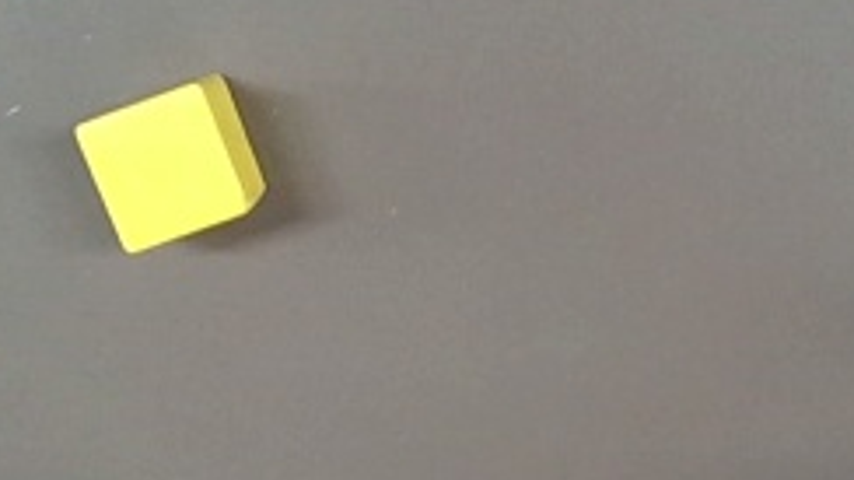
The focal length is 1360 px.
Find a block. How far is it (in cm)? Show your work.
Pixel: (169, 162)
Edge pixels: (99, 191), (247, 138)
Span in the image = √((247 − 99)² + (191 − 138)²) = 157 px
Real span ≈ 5.7 cm
Depth = focal length × real span / span in the image = 1360 × 5.7 / 157 = 49.4 cm
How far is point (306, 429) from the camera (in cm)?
56.3
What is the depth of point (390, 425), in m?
0.562
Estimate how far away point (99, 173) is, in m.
0.485
